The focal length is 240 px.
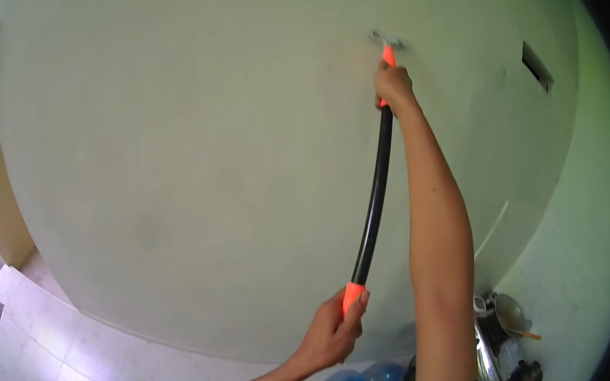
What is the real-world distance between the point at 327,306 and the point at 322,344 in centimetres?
5.4

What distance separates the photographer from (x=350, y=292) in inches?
11.46

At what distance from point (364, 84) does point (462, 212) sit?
401 mm

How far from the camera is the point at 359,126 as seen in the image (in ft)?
1.839

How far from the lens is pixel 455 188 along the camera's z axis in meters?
0.247

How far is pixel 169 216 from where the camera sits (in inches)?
23.92

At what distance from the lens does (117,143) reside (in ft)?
1.564

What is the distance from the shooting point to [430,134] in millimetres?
283

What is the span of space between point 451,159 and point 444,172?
0.384 metres

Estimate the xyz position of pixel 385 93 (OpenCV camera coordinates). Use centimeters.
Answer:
(13.2, -15.3, 33.5)

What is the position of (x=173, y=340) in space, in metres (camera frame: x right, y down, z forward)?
(-0.713, 0.852, 0.960)

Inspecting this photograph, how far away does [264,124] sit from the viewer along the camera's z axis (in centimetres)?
53.7

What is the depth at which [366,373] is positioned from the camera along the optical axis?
106.8cm

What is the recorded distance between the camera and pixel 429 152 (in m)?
0.272

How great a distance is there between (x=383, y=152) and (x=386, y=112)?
0.248 ft

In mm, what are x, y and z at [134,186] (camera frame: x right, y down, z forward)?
(-490, -15, 549)
